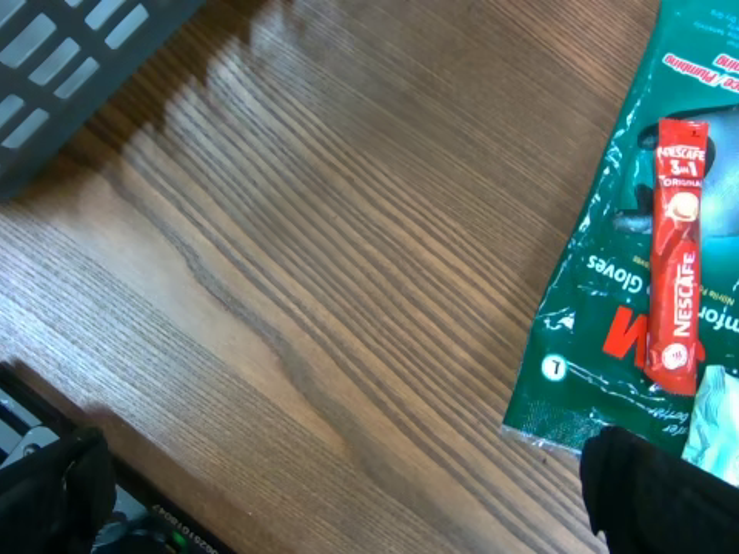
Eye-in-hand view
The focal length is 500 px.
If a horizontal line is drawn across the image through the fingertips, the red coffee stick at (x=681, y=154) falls above it.
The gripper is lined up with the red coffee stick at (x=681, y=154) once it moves 18.5 centimetres right and 1.1 centimetres up.
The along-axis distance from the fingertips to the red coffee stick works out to 21.3 centimetres.
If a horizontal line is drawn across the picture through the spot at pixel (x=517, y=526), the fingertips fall above it.
